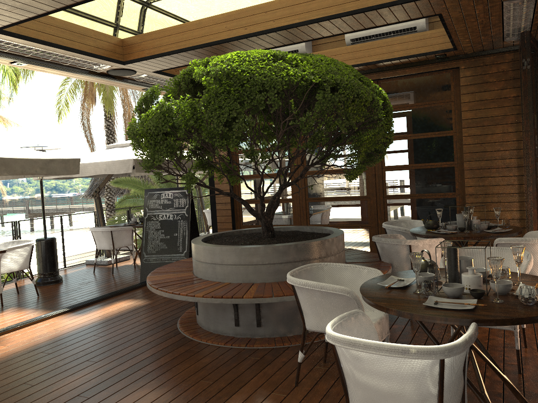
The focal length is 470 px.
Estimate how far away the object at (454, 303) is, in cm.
238.7
